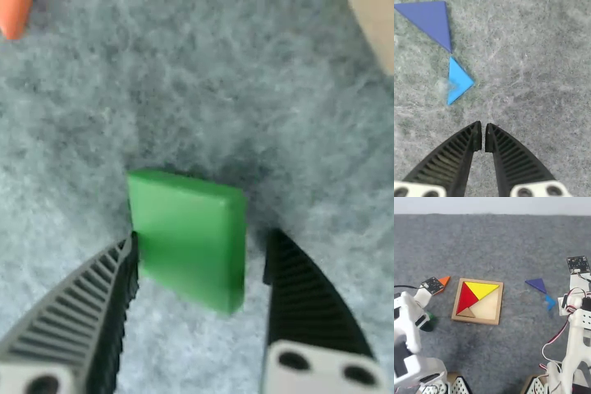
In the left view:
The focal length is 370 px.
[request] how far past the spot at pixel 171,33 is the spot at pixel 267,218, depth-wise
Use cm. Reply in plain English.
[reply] The spot at pixel 267,218 sits 2.2cm further back.
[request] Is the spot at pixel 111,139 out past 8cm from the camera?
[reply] Yes
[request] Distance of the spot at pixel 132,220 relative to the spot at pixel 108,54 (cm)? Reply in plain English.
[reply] I get 5.1cm.
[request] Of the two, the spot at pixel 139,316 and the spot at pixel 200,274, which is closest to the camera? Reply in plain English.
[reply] It's the spot at pixel 200,274.
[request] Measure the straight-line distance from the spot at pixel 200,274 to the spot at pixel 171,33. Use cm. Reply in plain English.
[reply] 7.1cm or so.
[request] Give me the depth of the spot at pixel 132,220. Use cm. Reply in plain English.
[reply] 12.2cm from the camera.
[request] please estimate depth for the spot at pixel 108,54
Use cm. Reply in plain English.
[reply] The camera is 10.3cm from the spot at pixel 108,54.
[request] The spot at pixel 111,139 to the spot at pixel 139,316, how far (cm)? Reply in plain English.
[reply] Looks like 6.7cm.
